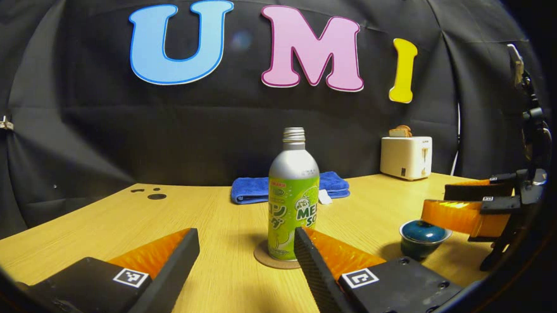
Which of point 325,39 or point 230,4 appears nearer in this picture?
point 230,4

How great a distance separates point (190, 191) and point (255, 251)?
0.331m

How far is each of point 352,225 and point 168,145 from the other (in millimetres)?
483

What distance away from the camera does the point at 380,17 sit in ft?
1.669

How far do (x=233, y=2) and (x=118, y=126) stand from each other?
51.3 cm

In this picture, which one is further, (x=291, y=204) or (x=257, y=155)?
(x=257, y=155)

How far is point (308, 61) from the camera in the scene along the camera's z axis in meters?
0.483

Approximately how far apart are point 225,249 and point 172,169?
1.147ft

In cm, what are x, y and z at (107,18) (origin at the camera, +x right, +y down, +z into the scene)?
(-48.8, -46.0, 29.1)

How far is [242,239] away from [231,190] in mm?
272

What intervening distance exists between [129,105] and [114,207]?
0.302m

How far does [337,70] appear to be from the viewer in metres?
0.513

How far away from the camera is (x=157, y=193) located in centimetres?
46.9

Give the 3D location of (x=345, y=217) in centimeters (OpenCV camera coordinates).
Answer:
(13.5, 13.8, 37.0)

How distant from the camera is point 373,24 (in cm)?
51.0

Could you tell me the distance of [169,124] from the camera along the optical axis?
0.459m

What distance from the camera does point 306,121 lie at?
0.550 m

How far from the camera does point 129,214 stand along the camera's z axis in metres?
0.321

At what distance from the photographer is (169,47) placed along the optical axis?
1.274 ft

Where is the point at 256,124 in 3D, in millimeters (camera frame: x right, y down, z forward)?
(-56, -95, 519)
